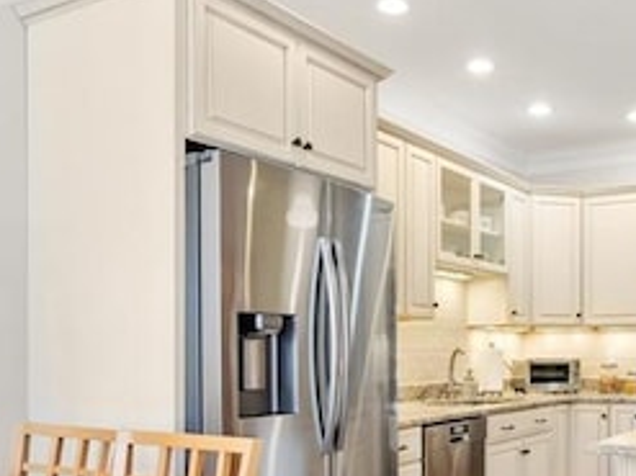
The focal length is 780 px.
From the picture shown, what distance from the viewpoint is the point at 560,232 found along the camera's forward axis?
5.41 m

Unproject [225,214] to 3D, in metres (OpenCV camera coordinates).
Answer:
(-0.25, -0.06, 2.44)

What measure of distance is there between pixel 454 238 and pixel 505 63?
1.07 m

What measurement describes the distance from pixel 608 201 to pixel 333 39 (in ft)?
10.1

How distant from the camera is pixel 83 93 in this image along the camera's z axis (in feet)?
9.12

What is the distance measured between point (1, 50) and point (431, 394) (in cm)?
293

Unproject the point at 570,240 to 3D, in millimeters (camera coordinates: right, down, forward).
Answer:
(1803, 9, 5381)

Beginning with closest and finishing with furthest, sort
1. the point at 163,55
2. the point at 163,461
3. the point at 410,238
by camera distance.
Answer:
the point at 163,461 → the point at 163,55 → the point at 410,238

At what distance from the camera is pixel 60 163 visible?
2849mm

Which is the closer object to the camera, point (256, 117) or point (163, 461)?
point (163, 461)

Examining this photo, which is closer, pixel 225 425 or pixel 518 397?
pixel 225 425

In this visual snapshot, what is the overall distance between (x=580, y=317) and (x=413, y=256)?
1.78 metres

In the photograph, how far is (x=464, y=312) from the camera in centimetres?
530

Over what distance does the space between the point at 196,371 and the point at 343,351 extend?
1.80 feet

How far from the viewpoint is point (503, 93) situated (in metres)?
4.64

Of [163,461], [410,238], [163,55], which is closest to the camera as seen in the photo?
[163,461]

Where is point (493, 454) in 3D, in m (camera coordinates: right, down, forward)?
(0.93, 1.16, 4.01)

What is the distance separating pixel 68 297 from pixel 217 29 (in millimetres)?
974

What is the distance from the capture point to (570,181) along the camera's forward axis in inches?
232

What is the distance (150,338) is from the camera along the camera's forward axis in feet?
8.06

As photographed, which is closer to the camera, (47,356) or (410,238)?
(47,356)

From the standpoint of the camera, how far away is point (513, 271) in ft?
17.2

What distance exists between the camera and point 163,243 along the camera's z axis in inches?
96.7
